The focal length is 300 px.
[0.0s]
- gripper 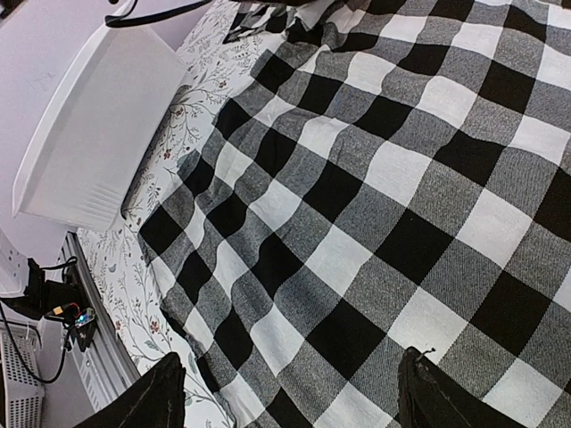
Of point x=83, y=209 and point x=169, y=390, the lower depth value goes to point x=169, y=390.
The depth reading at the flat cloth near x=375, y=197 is 21.3 centimeters.
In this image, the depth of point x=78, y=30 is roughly 43.7 centimeters.
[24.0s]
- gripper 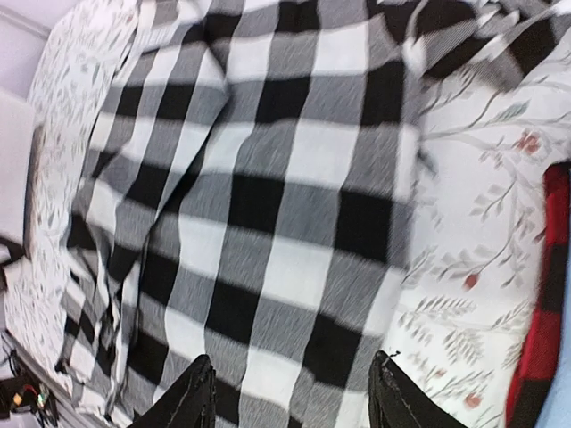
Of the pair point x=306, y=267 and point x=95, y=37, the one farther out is point x=95, y=37.
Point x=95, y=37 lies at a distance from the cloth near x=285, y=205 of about 43.4 centimeters.
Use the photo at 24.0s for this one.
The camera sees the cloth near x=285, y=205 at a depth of 19.8 centimeters.
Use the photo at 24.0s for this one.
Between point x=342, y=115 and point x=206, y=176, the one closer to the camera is point x=342, y=115.
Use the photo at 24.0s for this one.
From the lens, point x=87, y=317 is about 26.1 centimeters away.
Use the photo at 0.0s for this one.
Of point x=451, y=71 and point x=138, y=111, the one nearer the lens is point x=451, y=71.
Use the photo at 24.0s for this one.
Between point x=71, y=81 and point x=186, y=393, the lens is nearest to point x=186, y=393.
